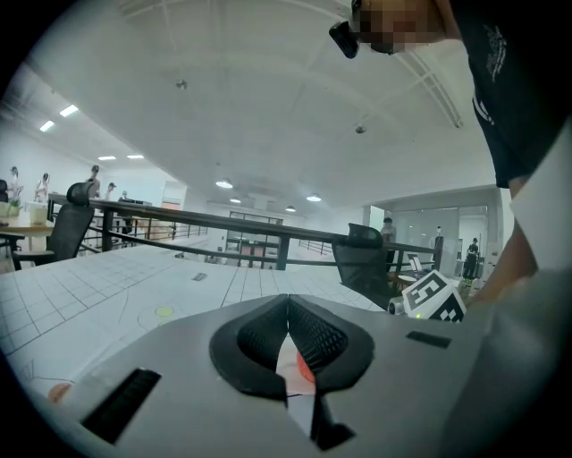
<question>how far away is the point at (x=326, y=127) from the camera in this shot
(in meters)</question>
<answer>About 2.56 meters.</answer>
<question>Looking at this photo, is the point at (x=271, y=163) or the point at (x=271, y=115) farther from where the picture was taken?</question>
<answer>My answer is the point at (x=271, y=163).</answer>
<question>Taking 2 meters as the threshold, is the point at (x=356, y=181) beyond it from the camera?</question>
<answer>yes</answer>
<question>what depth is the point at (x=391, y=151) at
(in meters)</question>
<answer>The depth is 2.71 meters.</answer>
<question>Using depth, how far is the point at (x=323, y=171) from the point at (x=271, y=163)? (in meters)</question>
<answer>Best guess: 1.75 meters.</answer>
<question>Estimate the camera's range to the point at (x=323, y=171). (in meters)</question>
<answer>Looks like 4.25 meters.</answer>
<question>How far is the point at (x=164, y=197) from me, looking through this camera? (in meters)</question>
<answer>The depth is 3.99 meters.</answer>
